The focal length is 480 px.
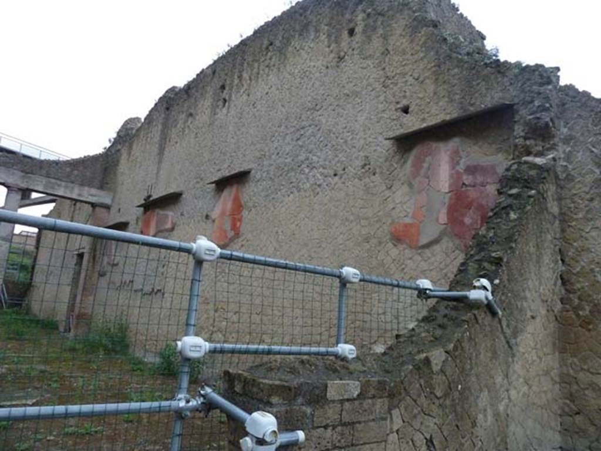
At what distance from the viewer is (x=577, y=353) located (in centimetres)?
370

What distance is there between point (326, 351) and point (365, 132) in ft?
10.2

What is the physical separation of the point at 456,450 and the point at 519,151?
2.37 meters

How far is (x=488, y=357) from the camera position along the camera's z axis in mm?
3012

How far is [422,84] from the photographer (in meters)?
4.68

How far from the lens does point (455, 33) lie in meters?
5.30

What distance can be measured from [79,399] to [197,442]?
1.63 meters

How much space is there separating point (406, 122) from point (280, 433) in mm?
3600

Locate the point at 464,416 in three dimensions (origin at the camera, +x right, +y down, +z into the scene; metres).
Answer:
(0.96, 1.12, 2.78)

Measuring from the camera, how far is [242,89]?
305 inches

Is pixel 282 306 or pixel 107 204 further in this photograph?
pixel 107 204

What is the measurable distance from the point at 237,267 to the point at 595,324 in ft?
14.3

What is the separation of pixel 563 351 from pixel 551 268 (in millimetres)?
663

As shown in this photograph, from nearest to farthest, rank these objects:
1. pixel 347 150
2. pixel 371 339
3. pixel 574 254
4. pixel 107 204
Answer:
1. pixel 574 254
2. pixel 371 339
3. pixel 347 150
4. pixel 107 204

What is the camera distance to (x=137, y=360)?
579 cm

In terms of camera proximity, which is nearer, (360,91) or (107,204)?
(360,91)

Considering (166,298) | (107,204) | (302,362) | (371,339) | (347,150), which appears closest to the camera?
(302,362)

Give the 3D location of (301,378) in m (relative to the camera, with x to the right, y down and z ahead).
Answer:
(0.00, 0.69, 2.15)

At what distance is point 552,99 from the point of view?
12.7 feet

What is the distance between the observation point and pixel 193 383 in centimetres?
590

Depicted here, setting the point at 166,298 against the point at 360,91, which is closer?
the point at 360,91

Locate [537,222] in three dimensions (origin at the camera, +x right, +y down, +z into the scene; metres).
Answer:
(1.78, -0.02, 3.58)

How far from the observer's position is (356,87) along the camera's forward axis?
5512 millimetres
